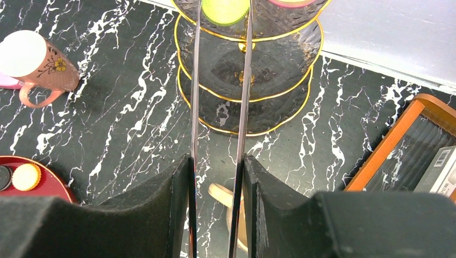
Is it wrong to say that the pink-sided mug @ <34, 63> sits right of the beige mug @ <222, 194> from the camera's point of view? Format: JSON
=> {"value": "yes"}
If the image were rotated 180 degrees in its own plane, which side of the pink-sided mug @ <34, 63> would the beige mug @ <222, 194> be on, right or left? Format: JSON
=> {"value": "left"}
